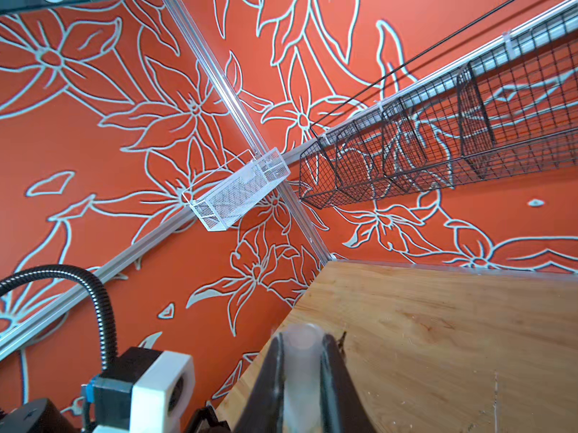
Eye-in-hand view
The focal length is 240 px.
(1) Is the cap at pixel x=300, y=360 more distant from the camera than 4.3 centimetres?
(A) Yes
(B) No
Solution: A
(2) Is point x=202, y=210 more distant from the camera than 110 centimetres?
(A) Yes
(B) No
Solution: B
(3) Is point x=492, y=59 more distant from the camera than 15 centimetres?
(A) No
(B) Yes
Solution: B
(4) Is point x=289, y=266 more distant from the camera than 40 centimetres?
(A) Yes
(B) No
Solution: A
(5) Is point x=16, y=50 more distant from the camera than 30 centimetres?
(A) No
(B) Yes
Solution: B
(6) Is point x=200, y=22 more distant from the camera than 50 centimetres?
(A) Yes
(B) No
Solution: A
